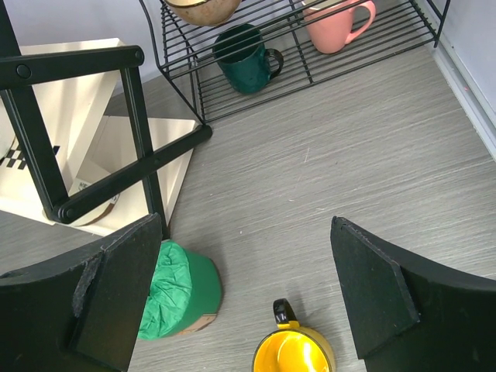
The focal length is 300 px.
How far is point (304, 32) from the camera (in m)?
0.579
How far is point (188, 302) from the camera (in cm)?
36.6
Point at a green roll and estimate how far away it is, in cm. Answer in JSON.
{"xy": [182, 298], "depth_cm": 36.6}
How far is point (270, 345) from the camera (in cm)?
36.2
